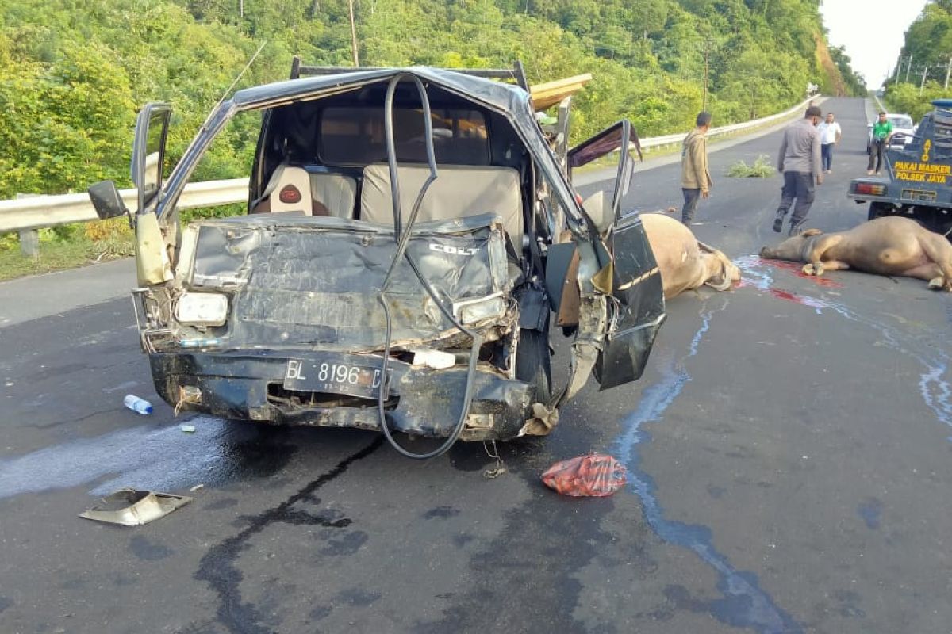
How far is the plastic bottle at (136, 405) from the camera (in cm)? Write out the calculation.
Endpoints: (123, 399), (152, 411)
True size ~ 19.9 cm
Size in the image = sqrt((152 - 123)**2 + (411 - 399)**2) = 31 px
Focal length ~ 840 px
Distance from the camera = focal length * true size / size in the image = 840 * 19.9 / 31 = 539.2 cm
